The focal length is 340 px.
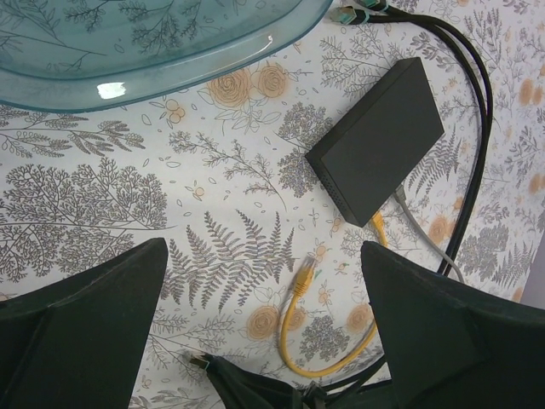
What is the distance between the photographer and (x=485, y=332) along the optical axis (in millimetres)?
65

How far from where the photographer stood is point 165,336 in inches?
11.71

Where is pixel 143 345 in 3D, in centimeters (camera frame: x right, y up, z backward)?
(-4.6, -5.2, -12.4)

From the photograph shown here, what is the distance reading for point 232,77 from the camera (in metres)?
0.273

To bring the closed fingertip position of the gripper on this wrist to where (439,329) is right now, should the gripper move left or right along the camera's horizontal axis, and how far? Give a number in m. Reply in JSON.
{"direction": "right", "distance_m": 0.045}

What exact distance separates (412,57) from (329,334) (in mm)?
336

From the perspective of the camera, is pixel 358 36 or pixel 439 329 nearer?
pixel 439 329

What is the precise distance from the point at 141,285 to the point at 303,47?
0.855 feet

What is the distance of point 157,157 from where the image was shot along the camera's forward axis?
0.847 ft

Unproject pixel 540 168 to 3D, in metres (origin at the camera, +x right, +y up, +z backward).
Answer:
(0.494, 0.071, -0.594)

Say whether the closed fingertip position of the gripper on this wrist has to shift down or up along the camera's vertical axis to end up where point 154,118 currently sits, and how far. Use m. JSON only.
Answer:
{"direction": "up", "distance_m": 0.085}

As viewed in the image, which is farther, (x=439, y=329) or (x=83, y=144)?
(x=83, y=144)

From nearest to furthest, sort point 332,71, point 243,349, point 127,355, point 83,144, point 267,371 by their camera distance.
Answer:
1. point 127,355
2. point 83,144
3. point 332,71
4. point 243,349
5. point 267,371

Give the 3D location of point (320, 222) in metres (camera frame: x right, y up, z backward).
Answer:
(0.059, -0.016, -0.359)

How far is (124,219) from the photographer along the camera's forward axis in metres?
0.257

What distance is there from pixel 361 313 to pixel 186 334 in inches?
9.15

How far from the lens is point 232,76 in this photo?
273 mm

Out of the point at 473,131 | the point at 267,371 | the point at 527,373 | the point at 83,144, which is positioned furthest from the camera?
the point at 473,131

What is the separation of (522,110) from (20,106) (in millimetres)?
642

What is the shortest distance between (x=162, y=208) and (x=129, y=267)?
0.540 ft

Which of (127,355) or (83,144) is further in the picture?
(83,144)

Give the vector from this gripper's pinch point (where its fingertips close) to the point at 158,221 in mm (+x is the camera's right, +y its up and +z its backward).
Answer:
(-85, 6, -121)

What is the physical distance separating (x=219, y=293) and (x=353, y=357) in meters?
0.228

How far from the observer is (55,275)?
24.2 centimetres

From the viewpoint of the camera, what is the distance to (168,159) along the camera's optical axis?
26.3cm

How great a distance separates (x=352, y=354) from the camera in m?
0.433

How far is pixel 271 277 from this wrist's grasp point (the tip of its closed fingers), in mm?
200
